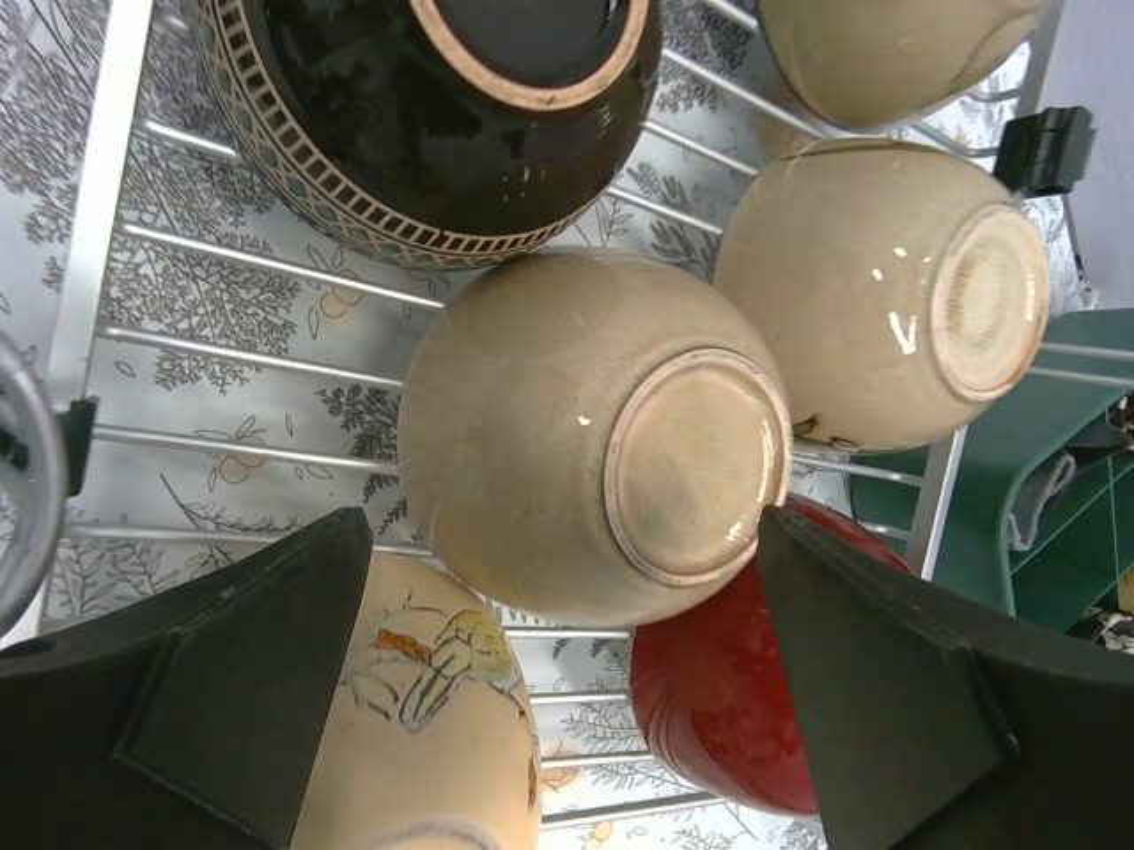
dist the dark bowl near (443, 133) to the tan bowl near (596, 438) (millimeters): 71
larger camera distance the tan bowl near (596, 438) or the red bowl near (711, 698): red bowl
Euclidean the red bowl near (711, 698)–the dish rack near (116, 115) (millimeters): 216
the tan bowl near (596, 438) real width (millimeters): 102
